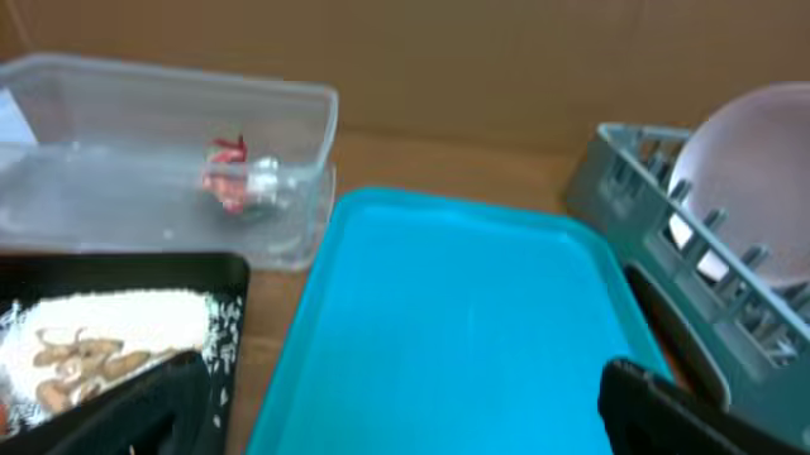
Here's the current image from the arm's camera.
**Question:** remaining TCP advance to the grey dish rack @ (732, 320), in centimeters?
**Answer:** 18.3

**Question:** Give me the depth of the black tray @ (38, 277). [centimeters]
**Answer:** 30.4

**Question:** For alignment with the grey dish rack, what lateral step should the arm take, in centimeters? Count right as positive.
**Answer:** 25.4

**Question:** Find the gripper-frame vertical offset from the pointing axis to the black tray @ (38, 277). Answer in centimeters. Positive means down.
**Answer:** 9.4

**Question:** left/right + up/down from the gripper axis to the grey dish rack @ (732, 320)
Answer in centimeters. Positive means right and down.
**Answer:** 25.4, 13.2

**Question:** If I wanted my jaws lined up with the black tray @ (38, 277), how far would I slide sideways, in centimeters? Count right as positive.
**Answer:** -27.4

